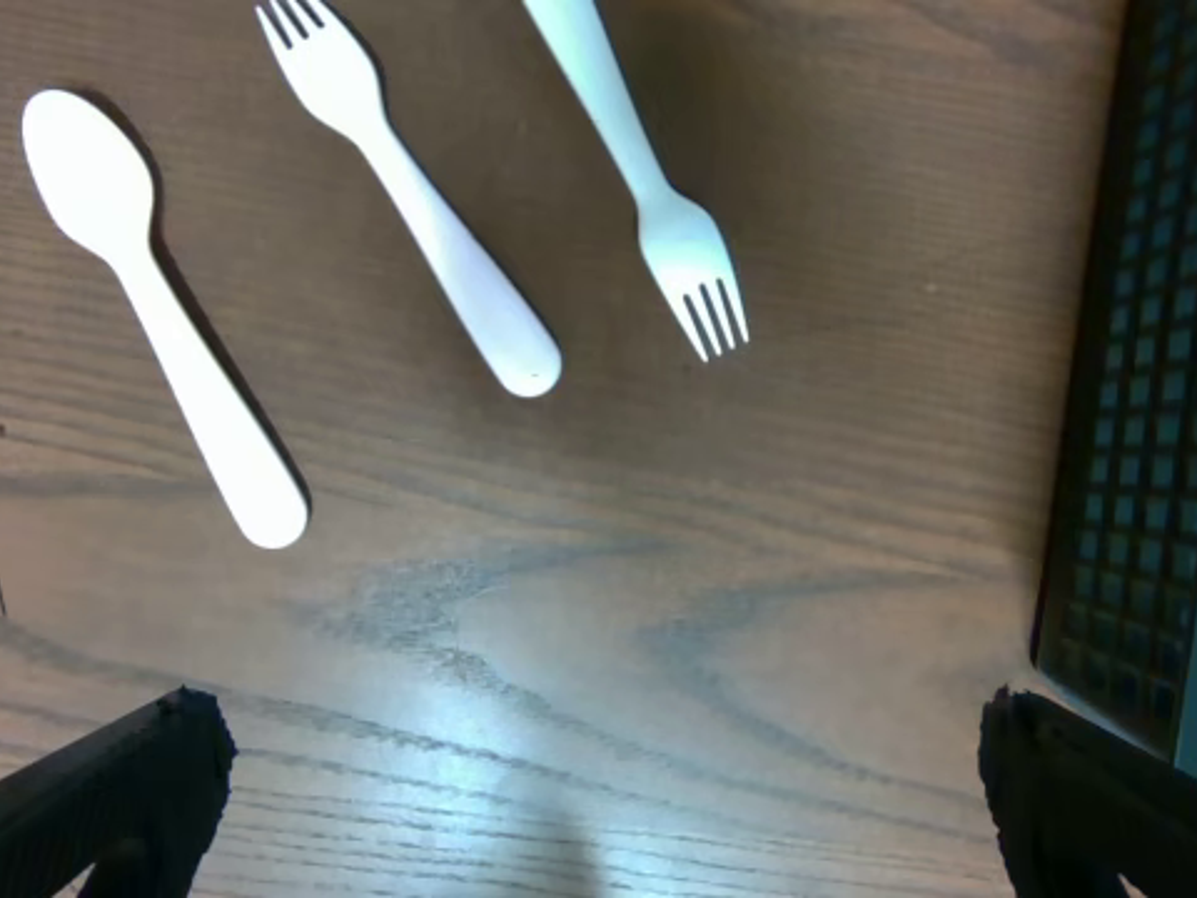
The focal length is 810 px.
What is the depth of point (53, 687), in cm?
26.4
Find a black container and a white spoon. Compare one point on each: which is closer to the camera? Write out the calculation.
Black container: pixel (1190, 375), depth ≈ 21.7 cm
White spoon: pixel (170, 328), depth ≈ 26.4 cm
Compare the depths: 21.7 < 26.4
Answer: black container
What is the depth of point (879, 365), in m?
0.279
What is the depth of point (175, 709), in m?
0.090
